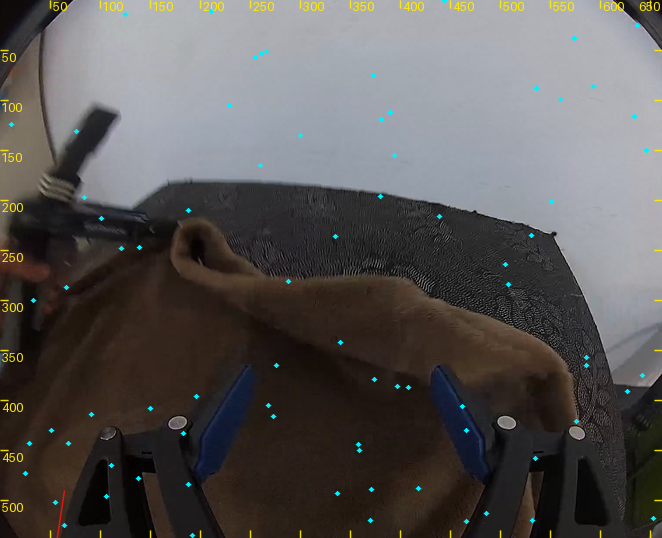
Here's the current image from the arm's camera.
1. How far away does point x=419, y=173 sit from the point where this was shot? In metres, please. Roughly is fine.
0.43 m
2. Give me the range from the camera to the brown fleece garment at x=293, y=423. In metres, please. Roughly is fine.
0.16 m
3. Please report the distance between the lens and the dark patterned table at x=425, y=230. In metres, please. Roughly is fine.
0.35 m
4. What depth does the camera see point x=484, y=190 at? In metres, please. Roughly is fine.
0.41 m
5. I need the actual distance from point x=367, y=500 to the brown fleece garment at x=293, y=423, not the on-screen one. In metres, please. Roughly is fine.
0.07 m
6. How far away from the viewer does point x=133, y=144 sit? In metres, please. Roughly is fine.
0.50 m
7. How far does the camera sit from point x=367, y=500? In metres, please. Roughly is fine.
0.12 m
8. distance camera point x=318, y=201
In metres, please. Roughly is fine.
0.40 m
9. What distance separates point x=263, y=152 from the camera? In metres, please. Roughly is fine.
0.47 m
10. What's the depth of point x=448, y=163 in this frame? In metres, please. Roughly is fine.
0.40 m
